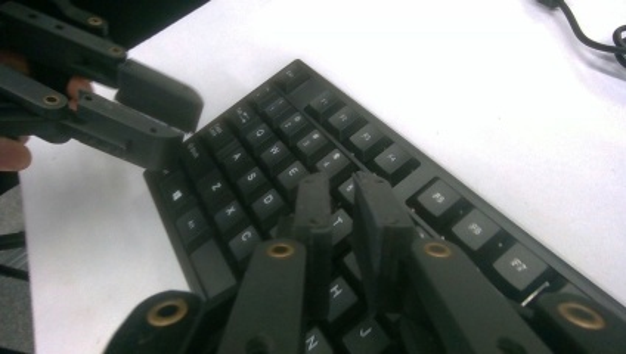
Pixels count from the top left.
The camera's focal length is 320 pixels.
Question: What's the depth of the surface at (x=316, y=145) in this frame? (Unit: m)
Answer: 0.170 m

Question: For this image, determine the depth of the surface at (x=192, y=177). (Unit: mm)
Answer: 184 mm

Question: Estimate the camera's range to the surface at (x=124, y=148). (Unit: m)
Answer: 0.141 m

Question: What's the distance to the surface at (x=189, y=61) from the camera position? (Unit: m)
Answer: 0.285 m

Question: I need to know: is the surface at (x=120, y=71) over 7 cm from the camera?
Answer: Yep

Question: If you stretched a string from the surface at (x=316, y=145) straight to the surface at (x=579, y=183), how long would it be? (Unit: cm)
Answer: 12.4 cm

